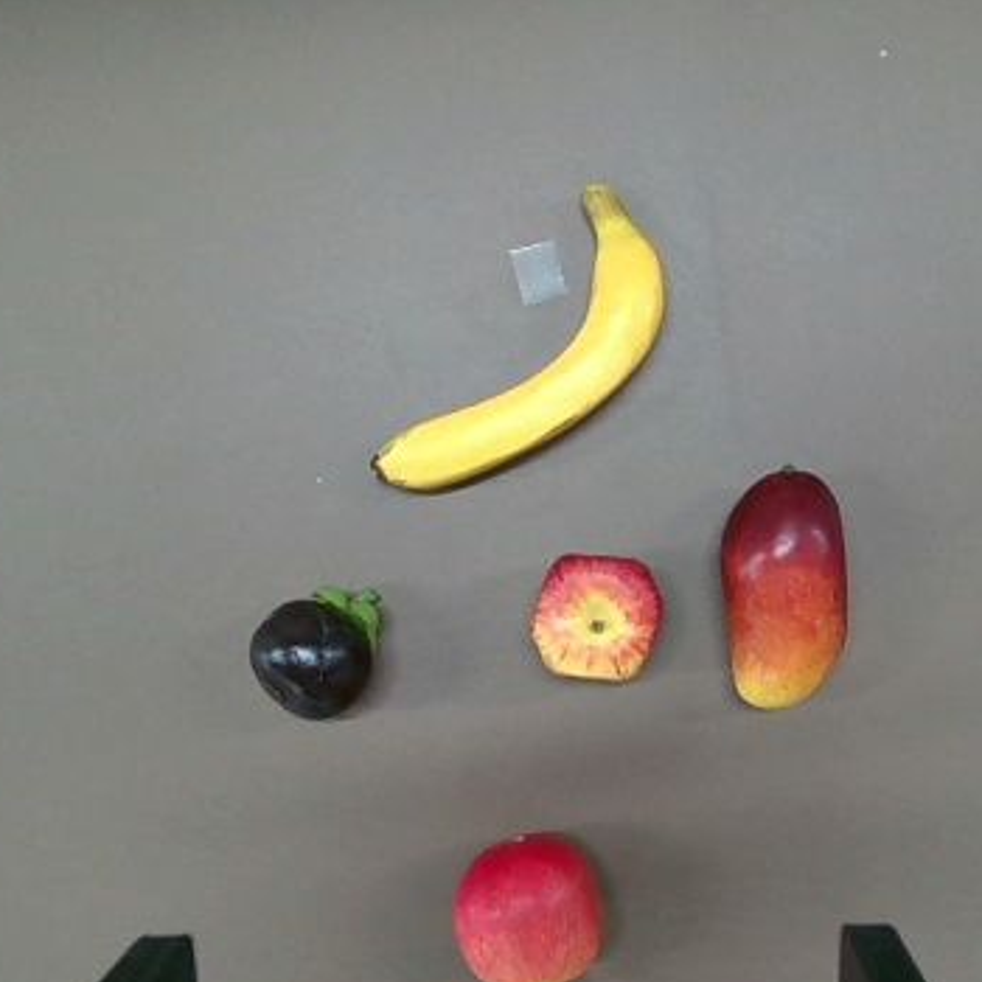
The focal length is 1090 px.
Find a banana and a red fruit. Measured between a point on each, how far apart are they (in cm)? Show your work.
Banana: at (453, 447), depth ~ 55.7 cm
Red fruit: at (526, 896), depth ~ 53.4 cm
Difference in the image plane ~ 22.6 cm
Depth difference = 55.7 - 53.4 = 2.3 cm
Straight-line distance = sqrt(difference in the image plane**2 + depth difference**2) = sqrt(22.6**2 + 2.3**2) = 22.7 cm
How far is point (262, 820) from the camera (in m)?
0.600
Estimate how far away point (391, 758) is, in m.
0.597
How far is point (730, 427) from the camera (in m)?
0.583
